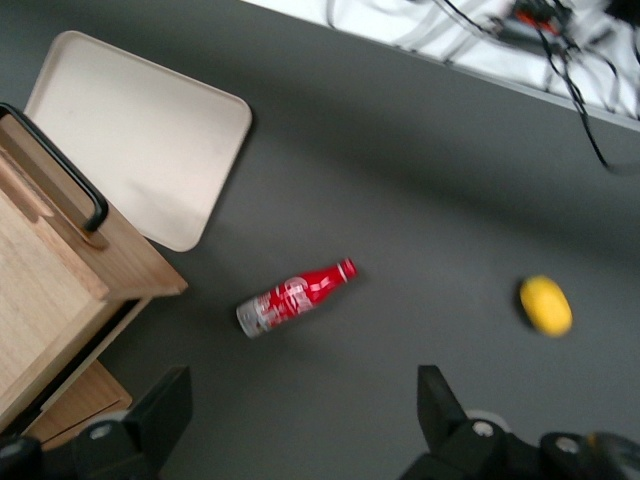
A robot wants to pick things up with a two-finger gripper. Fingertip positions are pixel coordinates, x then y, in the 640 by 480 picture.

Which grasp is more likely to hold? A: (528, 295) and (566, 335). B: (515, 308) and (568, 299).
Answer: B

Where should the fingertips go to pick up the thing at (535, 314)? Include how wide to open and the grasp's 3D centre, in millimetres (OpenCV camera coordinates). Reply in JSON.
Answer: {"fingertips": [[538, 334], [547, 275]], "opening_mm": 88, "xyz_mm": [319, 94, 559]}

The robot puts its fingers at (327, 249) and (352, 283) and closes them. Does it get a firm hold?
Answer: No

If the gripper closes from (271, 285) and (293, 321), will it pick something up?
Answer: Yes

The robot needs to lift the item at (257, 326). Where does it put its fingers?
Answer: [[288, 272], [309, 315]]

